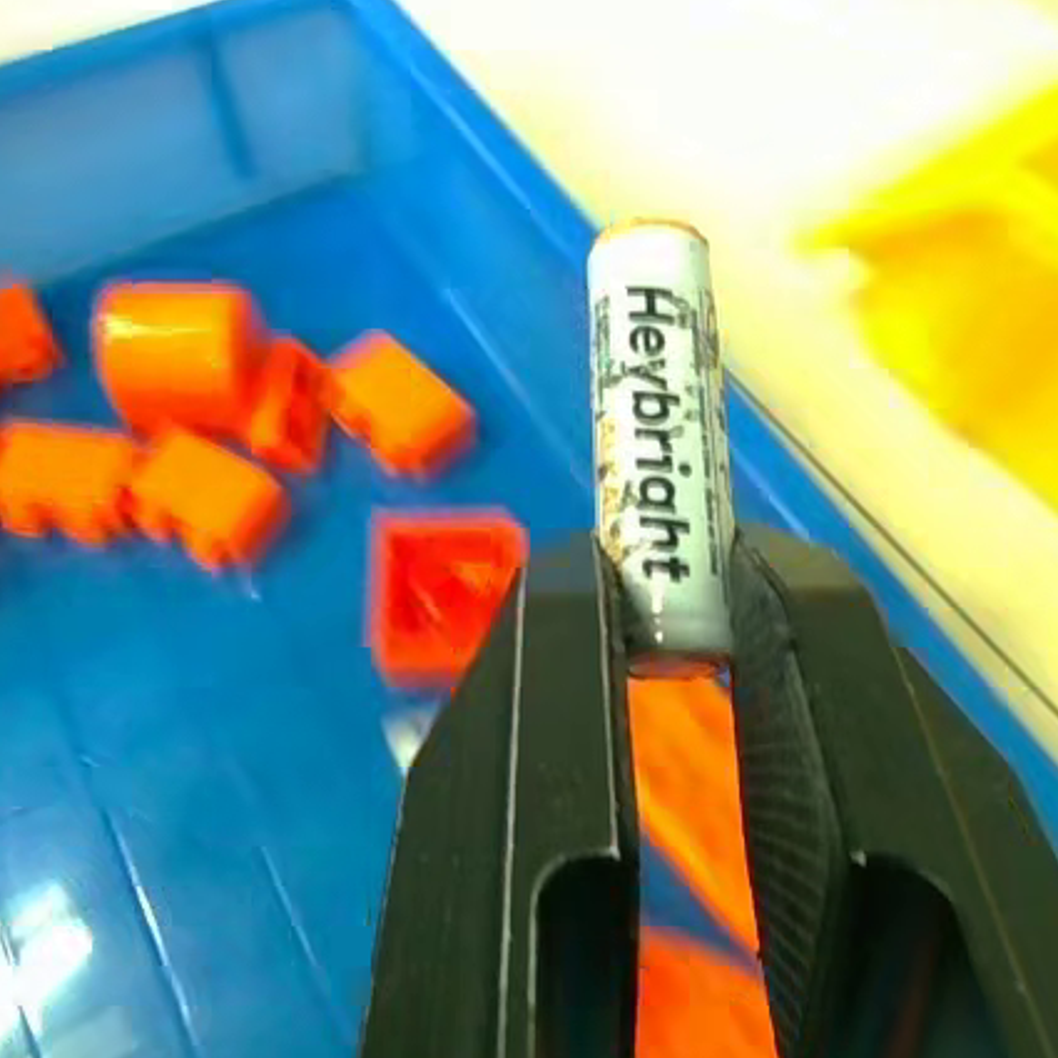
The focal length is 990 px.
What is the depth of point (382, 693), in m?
0.208
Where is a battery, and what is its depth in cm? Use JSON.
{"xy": [655, 431], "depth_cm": 10.2}
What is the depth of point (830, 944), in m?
0.061
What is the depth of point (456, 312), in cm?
26.4
